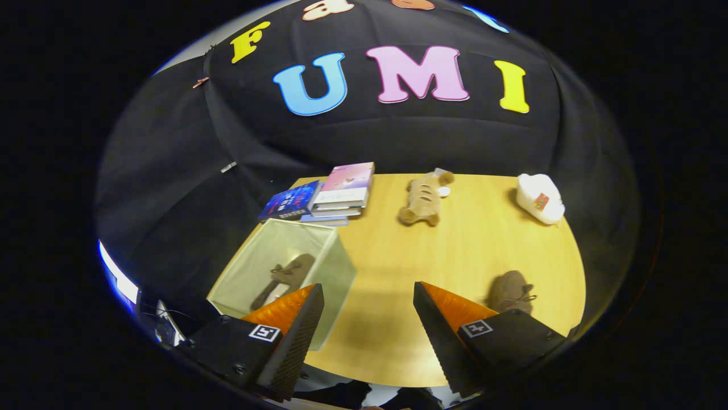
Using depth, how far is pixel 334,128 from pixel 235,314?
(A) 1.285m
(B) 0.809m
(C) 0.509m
B
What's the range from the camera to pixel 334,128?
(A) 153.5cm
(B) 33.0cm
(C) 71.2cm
C
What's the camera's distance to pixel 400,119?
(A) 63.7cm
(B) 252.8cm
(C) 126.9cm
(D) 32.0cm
A
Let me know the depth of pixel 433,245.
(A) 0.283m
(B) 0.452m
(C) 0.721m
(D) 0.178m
B
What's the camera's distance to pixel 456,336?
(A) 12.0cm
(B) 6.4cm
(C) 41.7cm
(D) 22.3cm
B
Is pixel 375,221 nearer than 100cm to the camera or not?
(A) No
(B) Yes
B
